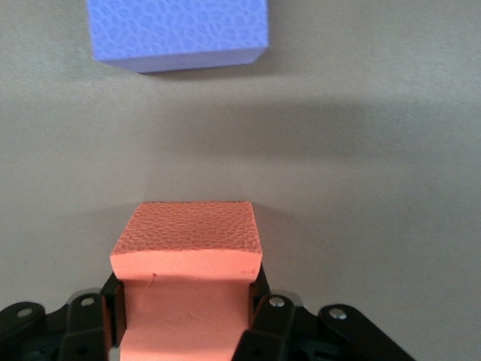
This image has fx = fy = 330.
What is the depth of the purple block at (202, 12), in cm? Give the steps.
Physical span ~ 5.8 cm
Endpoints: (88, 12), (266, 12)
Apparent span = 266 - 88 = 178 px
Depth = focal length * physical span / apparent span = 330 * 5.8 / 178 = 10.8 cm
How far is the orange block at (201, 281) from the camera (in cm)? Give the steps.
Physical span ~ 5.2 cm
Endpoints: (123, 281), (253, 281)
Apparent span = 253 - 123 = 130 px
Depth = focal length * physical span / apparent span = 330 * 5.2 / 130 = 13.2 cm
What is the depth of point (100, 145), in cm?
17.7
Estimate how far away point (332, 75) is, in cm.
16.8
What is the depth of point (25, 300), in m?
0.196
